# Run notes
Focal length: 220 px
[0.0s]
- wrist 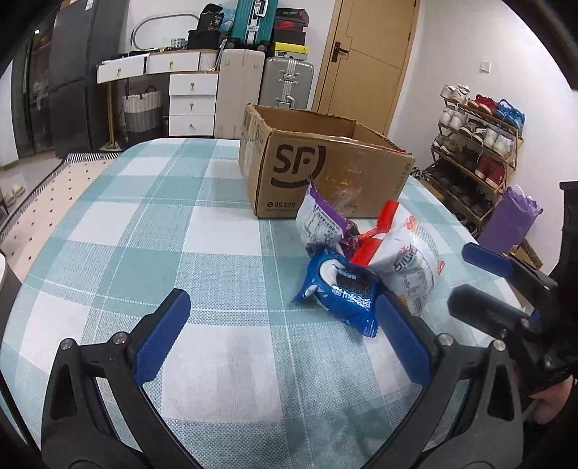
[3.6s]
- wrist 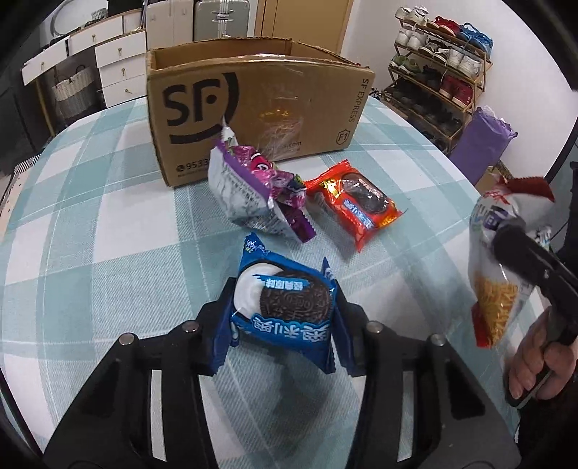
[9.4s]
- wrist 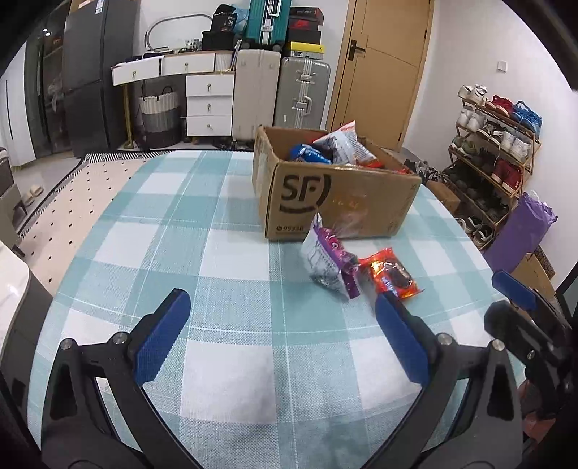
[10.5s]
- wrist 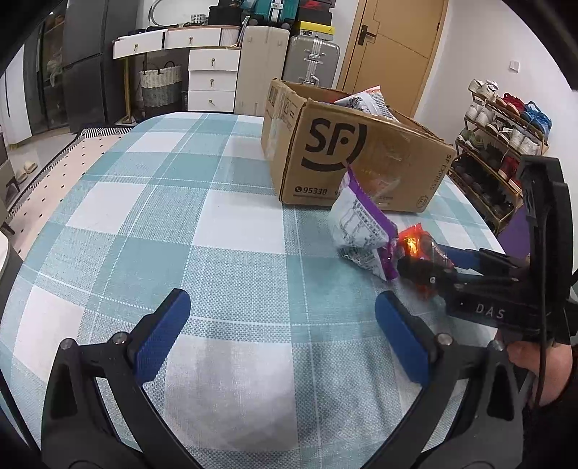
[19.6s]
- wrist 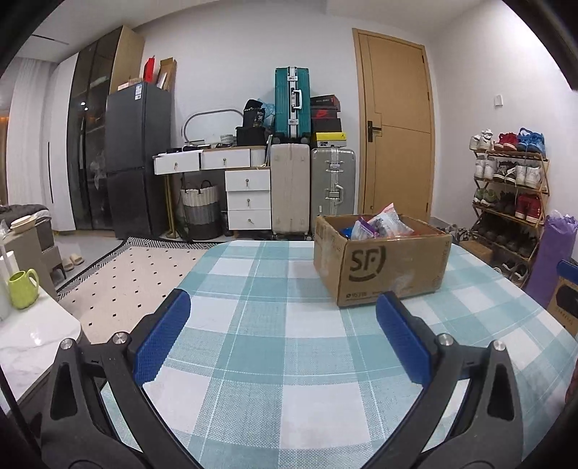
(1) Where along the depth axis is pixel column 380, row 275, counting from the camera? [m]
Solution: 0.286
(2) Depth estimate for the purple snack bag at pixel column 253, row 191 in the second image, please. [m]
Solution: 0.101
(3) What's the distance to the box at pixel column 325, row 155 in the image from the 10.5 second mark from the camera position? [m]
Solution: 0.173
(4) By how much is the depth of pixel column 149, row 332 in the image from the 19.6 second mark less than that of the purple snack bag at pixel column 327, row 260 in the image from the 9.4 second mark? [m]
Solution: 0.134
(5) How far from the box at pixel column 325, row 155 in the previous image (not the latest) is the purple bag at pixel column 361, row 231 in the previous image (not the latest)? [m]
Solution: 0.073
